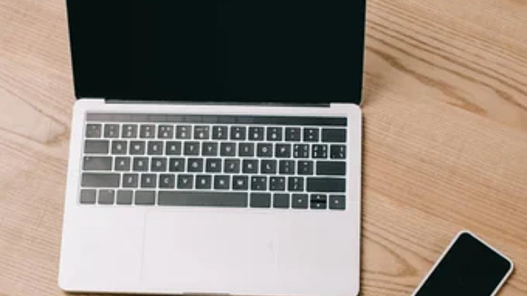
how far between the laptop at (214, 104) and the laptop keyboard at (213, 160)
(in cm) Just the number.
6.0

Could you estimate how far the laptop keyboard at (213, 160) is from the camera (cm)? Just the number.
136.0

